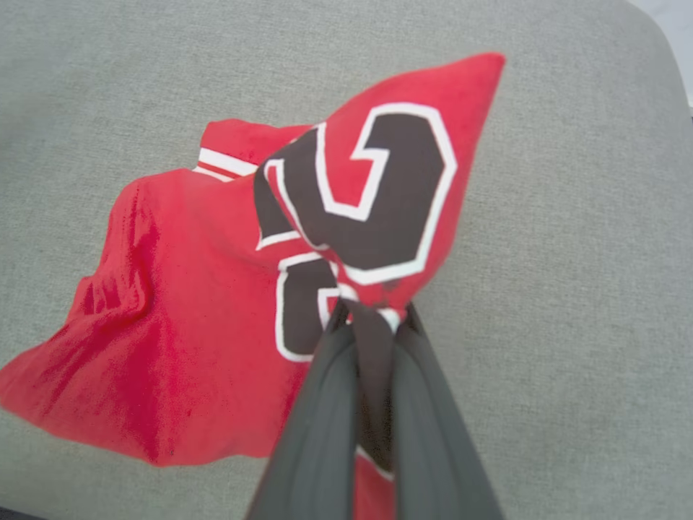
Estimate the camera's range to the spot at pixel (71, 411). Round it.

Somewhere near 20 centimetres.

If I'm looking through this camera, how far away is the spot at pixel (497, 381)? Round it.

It's roughly 20 centimetres from the lens.

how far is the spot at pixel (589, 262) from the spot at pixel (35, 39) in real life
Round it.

It's about 46 centimetres.

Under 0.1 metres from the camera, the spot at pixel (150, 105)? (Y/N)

N

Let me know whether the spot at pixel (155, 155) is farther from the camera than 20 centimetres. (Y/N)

Y

